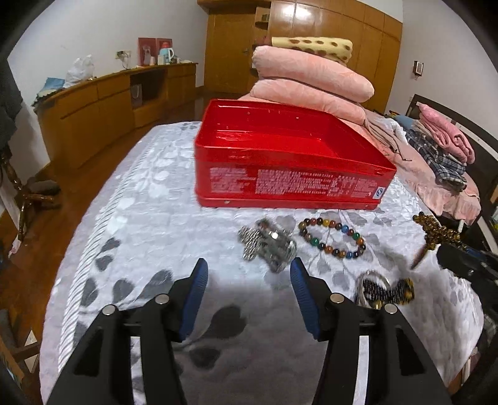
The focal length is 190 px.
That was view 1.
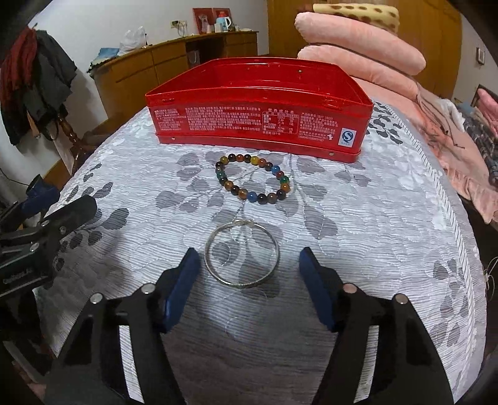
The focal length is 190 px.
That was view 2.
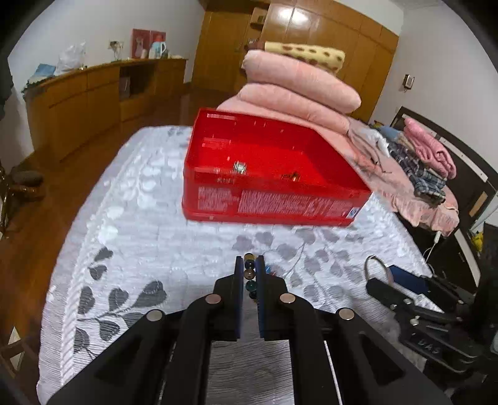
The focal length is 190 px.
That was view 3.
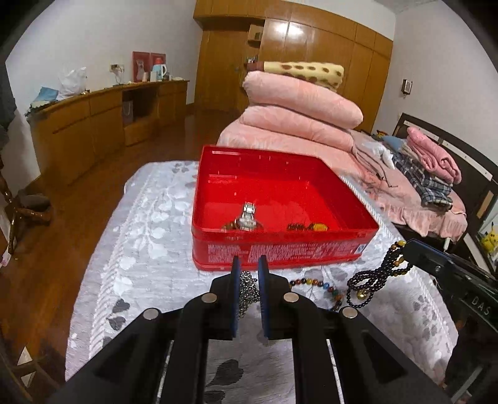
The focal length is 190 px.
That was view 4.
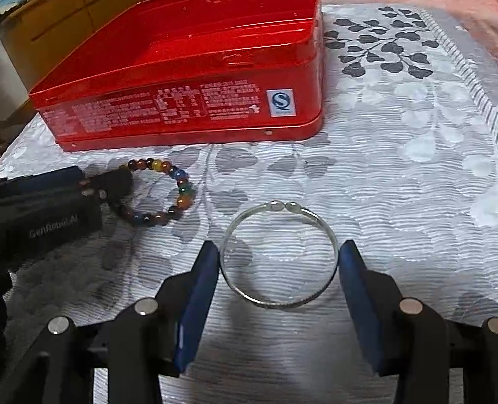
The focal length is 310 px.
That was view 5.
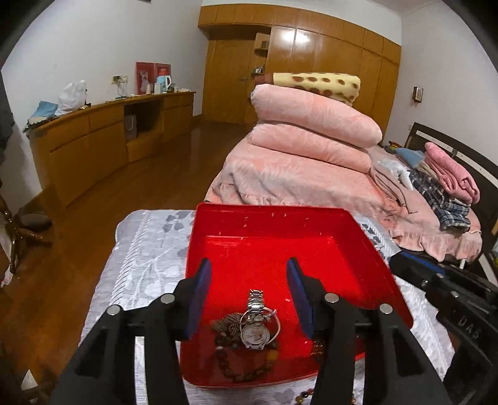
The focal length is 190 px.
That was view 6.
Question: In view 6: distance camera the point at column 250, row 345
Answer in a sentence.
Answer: By my estimate, the point at column 250, row 345 is 15.8 cm from the camera.

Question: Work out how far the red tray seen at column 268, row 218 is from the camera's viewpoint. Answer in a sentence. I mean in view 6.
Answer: From where the picture was taken, the red tray seen at column 268, row 218 is about 29.4 cm away.

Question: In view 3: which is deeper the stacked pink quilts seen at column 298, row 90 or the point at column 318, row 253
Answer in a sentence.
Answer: Comparing the point at column 318, row 253 and the stacked pink quilts seen at column 298, row 90, the more distant object is the stacked pink quilts seen at column 298, row 90.

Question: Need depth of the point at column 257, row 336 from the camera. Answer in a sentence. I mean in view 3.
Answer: From the lens, the point at column 257, row 336 is about 13.5 cm away.

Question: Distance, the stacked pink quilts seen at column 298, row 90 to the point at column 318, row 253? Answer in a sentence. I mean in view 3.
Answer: Taking depth into account, the stacked pink quilts seen at column 298, row 90 and the point at column 318, row 253 are 89.7 cm apart.

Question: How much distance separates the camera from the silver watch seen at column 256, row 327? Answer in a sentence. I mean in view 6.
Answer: The silver watch seen at column 256, row 327 has a depth from the camera of 17.3 cm.

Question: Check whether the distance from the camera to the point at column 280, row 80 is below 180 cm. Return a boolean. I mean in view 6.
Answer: True

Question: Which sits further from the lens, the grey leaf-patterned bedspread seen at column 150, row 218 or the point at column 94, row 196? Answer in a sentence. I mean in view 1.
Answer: Between the grey leaf-patterned bedspread seen at column 150, row 218 and the point at column 94, row 196, the one that lies farther from the camera is the point at column 94, row 196.

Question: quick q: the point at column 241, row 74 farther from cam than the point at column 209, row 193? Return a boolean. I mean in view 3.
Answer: True

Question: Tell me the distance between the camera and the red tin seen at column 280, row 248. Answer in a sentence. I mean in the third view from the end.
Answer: The red tin seen at column 280, row 248 lies at roughly 20.2 cm from the camera.

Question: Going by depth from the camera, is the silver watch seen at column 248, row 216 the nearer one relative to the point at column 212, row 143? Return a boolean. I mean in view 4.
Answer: True

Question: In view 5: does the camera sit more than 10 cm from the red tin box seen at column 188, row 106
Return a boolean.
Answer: True

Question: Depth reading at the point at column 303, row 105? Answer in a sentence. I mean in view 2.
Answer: Relative to the camera, the point at column 303, row 105 sits at a depth of 14.7 cm.

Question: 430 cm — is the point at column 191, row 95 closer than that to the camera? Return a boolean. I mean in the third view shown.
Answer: True

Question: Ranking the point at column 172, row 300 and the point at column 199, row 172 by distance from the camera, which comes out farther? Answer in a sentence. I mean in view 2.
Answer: In terms of distance to the camera, between the point at column 172, row 300 and the point at column 199, row 172 the larger belongs to the point at column 199, row 172.

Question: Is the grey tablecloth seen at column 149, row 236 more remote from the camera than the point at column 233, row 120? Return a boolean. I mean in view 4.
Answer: False

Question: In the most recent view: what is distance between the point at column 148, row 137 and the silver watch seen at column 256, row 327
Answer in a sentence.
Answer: The distance separating the point at column 148, row 137 and the silver watch seen at column 256, row 327 is roughly 193.7 cm.

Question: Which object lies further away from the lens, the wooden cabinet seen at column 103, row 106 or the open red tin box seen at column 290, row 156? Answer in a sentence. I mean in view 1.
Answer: From the camera's viewpoint, the farther of the wooden cabinet seen at column 103, row 106 and the open red tin box seen at column 290, row 156 is the wooden cabinet.

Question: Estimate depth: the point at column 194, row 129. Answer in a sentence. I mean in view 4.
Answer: The photo places the point at column 194, row 129 at a depth of 216.5 cm.

